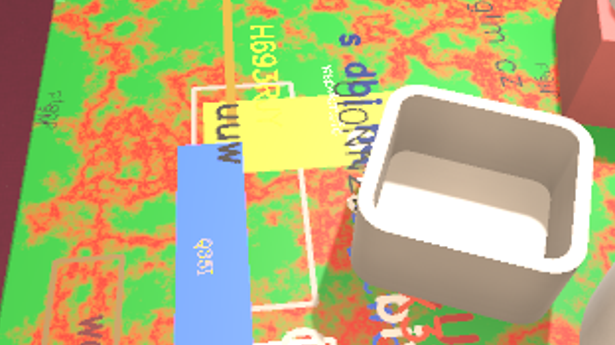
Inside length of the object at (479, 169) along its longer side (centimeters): 8.9
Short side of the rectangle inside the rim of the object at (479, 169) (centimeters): 7.8
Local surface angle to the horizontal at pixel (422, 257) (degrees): 90
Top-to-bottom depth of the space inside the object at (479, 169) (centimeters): 4.5
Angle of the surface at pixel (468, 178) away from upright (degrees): 90
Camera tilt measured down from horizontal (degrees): 53
